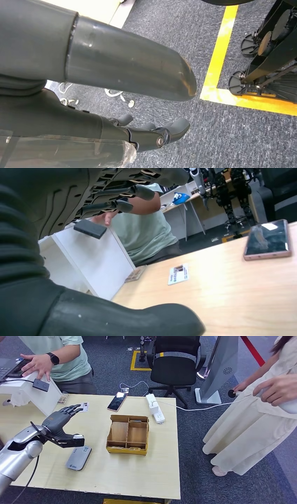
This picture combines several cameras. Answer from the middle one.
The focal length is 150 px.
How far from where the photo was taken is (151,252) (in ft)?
2.79

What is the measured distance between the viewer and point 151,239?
2.825 ft

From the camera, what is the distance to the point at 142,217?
0.83m
